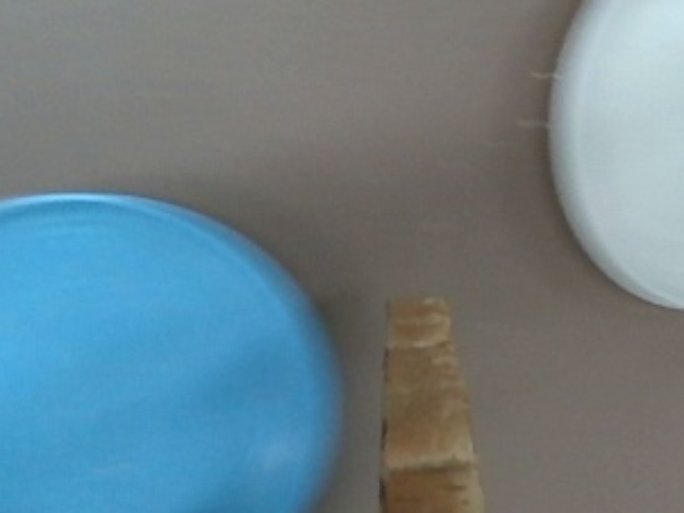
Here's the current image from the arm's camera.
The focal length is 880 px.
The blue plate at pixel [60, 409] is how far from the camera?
Looks like 40.5 cm.
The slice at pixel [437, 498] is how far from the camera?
Looks like 14.8 cm.
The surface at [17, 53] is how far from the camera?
Looks like 38.2 cm.
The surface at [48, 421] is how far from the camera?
Looks like 40.5 cm.
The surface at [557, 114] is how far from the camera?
Looks like 42.5 cm.
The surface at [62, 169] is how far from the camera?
Looks like 39.4 cm.
